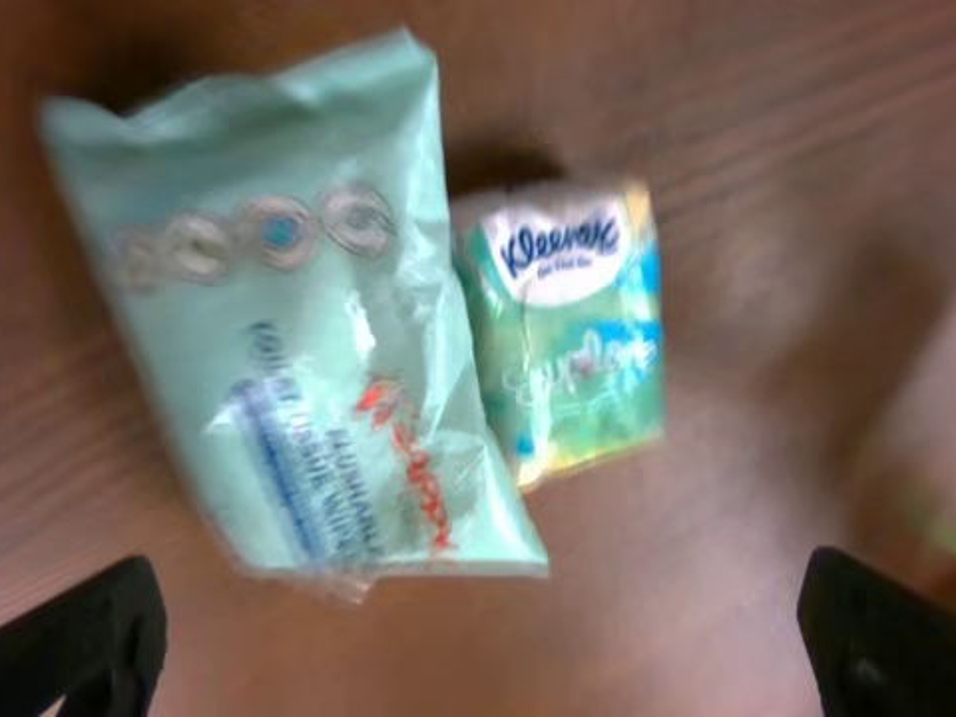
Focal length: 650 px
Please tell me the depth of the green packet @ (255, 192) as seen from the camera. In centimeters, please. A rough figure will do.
11 cm
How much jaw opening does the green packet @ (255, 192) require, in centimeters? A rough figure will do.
6 cm
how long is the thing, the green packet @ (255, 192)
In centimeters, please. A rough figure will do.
11 cm
